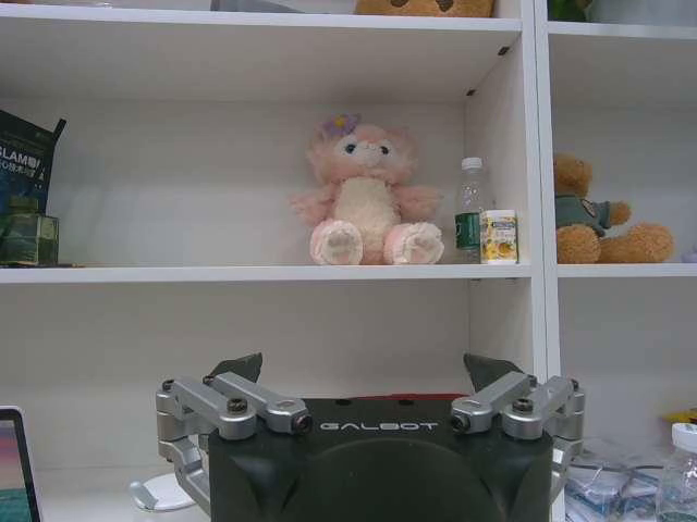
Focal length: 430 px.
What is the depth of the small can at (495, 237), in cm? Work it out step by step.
True size ≈ 4.9 cm
Endpoints: (480, 237), (516, 237)
Size in the image = 516 − 480 = 36 px
Distance from the camera = focal length × true size ÷ size in the image = 430 × 4.9 ÷ 36 = 58.5 cm
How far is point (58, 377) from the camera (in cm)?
75.4
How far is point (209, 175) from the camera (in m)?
0.790
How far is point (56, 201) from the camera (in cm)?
76.9
